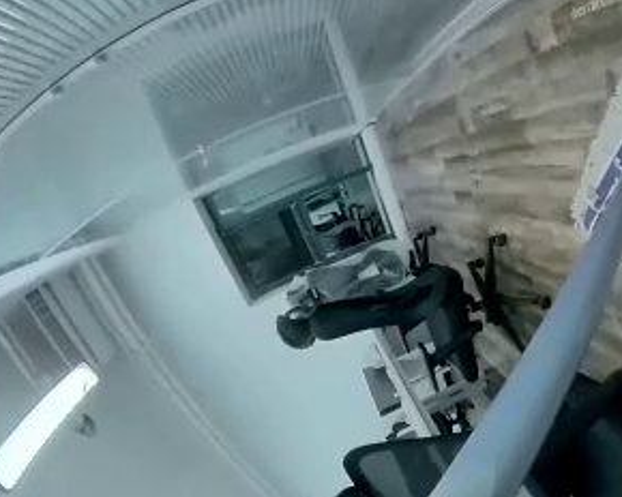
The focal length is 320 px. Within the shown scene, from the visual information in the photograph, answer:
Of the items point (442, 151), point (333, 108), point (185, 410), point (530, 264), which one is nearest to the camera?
point (530, 264)

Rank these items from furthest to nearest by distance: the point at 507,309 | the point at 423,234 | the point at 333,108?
the point at 423,234
the point at 333,108
the point at 507,309

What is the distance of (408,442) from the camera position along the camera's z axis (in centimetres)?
68.6

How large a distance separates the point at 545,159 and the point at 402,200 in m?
2.23

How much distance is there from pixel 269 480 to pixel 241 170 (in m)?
3.78

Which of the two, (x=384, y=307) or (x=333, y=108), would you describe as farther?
(x=333, y=108)

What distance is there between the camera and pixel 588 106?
79.3 cm

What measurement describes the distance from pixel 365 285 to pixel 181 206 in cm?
206.7

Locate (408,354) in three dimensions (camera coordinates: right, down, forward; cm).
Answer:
(74.4, 81.5, 239.5)

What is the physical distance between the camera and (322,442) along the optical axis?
376.3 cm

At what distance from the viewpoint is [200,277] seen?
3547mm

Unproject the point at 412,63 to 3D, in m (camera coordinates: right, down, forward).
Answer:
(0.477, -1.042, 1.752)

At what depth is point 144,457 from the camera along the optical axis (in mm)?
3023

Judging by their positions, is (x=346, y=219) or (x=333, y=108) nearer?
(x=333, y=108)

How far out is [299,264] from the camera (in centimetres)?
391.3

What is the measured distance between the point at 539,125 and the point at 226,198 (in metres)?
3.21

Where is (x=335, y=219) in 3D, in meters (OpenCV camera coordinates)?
(0.271, -0.332, 3.896)

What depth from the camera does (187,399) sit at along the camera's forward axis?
3.45 meters

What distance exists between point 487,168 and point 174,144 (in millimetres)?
1500

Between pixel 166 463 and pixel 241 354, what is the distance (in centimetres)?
150.5

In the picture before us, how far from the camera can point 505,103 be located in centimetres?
123.1

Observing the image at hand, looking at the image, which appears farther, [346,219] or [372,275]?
[346,219]

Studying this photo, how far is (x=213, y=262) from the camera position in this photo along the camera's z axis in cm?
354.3
